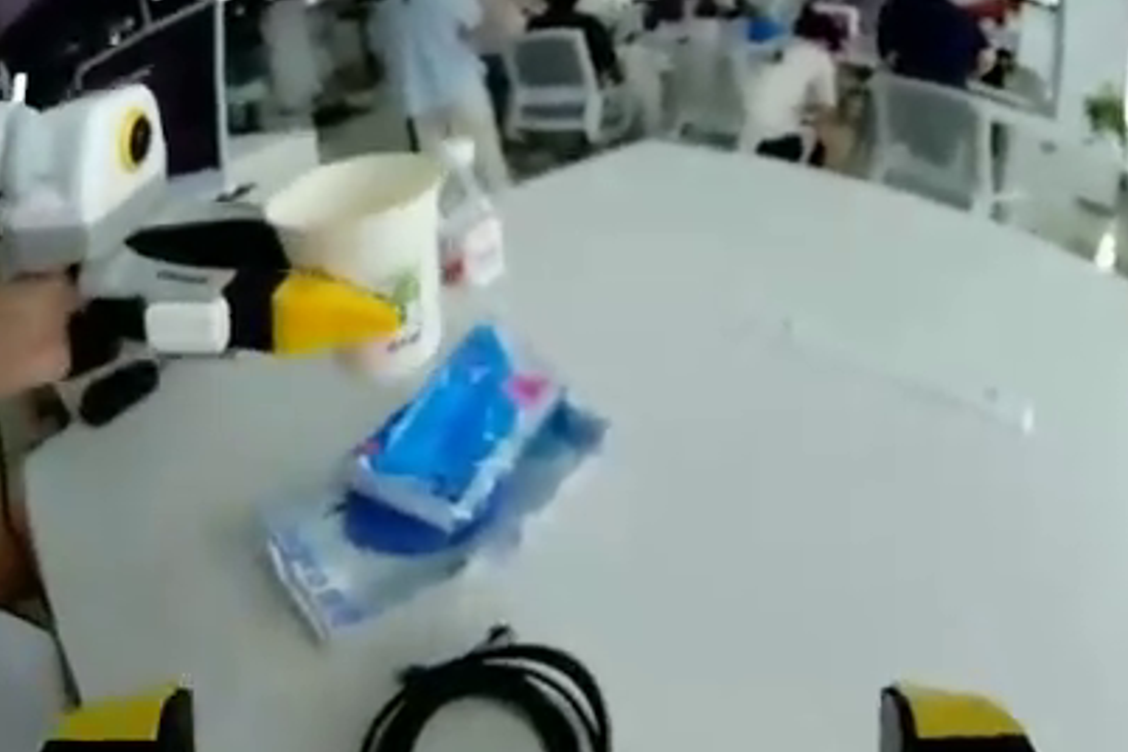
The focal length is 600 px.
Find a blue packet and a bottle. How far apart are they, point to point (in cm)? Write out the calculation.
Blue packet: at (441, 455), depth ≈ 35.1 cm
Bottle: at (472, 251), depth ≈ 43.8 cm
Difference across the image ≈ 15.3 cm
Depth difference = 43.8 - 35.1 = 8.7 cm
Total distance = √(difference across the image² + depth difference²) = √(15.3² + 8.7²) = 17.6 cm
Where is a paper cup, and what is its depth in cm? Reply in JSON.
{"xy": [354, 223], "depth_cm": 19.6}
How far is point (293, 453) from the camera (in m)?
0.42
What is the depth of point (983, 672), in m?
0.22
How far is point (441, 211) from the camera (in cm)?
42.9
